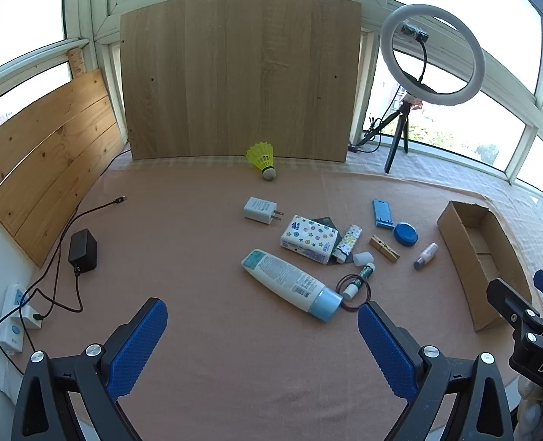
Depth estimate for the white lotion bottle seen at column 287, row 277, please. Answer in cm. ~31.2 centimeters
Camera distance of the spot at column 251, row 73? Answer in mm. ~455 millimeters
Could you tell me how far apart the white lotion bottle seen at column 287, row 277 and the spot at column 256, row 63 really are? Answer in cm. ~45.4 centimeters
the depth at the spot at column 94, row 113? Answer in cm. ~45.4 centimeters
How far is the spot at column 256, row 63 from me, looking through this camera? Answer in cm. ~44.0 centimeters
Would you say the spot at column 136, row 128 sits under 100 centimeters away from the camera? Yep
